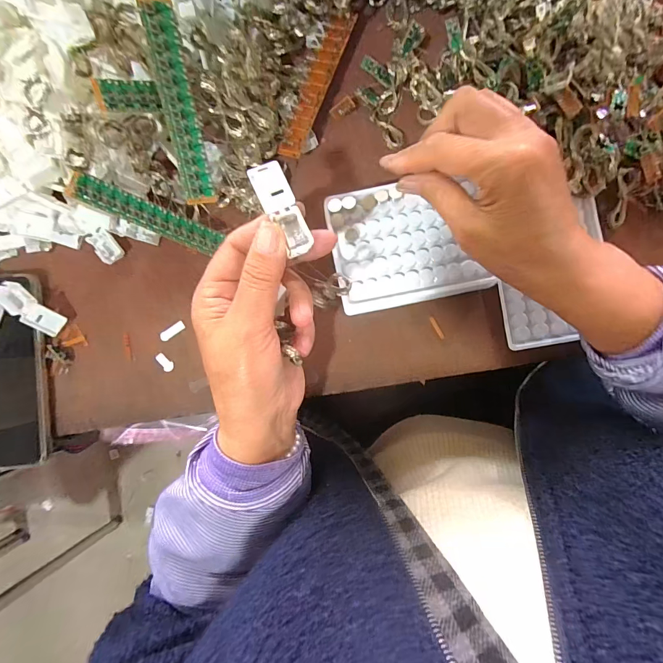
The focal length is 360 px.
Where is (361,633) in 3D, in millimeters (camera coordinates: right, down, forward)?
(16, 158, 186)

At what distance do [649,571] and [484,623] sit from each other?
0.288 feet

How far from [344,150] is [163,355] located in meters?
0.245

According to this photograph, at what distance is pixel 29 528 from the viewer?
1126mm

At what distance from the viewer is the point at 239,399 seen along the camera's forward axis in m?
0.215

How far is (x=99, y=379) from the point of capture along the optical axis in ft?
1.084

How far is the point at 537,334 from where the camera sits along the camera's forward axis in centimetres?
30.5

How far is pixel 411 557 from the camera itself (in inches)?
9.10

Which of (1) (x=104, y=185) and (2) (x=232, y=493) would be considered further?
(1) (x=104, y=185)

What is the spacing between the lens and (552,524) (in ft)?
0.728

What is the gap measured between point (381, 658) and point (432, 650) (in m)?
0.026

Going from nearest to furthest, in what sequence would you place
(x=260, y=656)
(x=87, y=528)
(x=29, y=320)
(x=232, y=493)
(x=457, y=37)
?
(x=260, y=656), (x=232, y=493), (x=457, y=37), (x=29, y=320), (x=87, y=528)

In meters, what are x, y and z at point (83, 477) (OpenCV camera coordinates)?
(-0.758, 0.447, 1.126)

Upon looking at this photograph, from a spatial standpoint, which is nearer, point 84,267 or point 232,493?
point 232,493

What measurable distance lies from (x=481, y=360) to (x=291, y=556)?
0.213 metres

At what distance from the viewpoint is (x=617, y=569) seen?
7.29 inches

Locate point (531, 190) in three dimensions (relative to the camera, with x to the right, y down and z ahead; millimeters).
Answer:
(111, -78, 194)

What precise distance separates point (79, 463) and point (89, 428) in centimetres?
101.3

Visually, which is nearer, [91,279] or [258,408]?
[258,408]

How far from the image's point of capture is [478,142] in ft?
0.652

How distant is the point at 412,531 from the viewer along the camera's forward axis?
25.0 cm

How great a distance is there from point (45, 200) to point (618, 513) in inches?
18.04

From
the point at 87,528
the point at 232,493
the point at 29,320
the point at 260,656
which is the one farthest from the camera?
the point at 87,528
